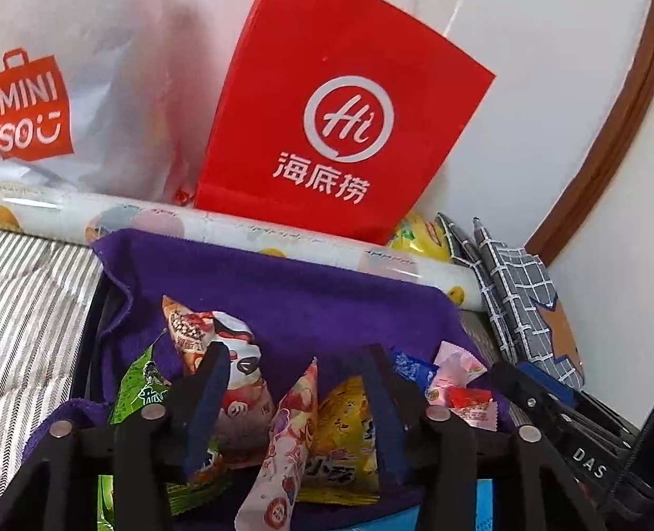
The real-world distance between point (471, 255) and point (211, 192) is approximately 36.2 cm.
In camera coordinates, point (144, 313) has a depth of 19.8 cm.
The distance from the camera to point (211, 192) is 29.0 cm.
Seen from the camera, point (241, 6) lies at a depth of 24.9 cm.
